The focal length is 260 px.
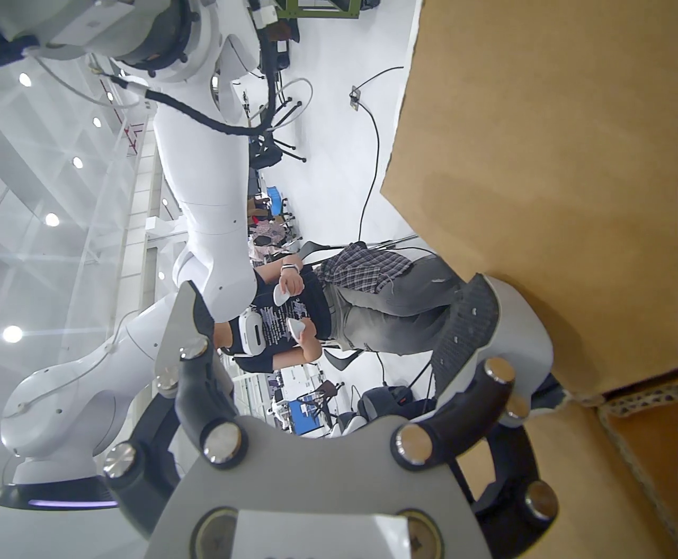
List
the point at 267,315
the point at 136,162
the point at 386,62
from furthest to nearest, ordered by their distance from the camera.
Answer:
the point at 136,162 → the point at 386,62 → the point at 267,315

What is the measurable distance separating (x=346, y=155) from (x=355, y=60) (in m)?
0.547

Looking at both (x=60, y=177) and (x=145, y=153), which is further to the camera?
(x=145, y=153)

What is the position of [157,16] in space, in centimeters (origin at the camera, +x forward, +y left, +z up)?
(13.4, 10.1, 15.0)

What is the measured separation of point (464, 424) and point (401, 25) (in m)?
1.449

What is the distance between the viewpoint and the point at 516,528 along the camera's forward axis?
53 mm

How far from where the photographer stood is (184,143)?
24.6 cm

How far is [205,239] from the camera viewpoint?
0.328 m

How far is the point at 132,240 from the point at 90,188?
104.7 centimetres

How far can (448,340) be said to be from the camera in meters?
0.091

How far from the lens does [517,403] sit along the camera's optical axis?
70mm

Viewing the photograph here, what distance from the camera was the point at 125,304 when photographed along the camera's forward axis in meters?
4.030

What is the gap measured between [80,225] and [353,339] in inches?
196.03

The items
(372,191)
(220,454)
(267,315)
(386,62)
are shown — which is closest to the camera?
(220,454)

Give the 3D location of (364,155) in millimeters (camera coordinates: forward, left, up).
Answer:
(1564, -213, 720)

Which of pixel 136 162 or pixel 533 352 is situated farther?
pixel 136 162

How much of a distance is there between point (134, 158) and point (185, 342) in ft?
21.994

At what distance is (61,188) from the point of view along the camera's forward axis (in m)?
3.593

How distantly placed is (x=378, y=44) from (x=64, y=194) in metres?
4.935

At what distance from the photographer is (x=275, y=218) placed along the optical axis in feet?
12.835

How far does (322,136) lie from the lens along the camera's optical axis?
207.8 cm

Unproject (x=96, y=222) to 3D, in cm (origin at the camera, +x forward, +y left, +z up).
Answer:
(401.8, 382.8, 80.9)

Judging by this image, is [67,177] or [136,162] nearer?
[67,177]
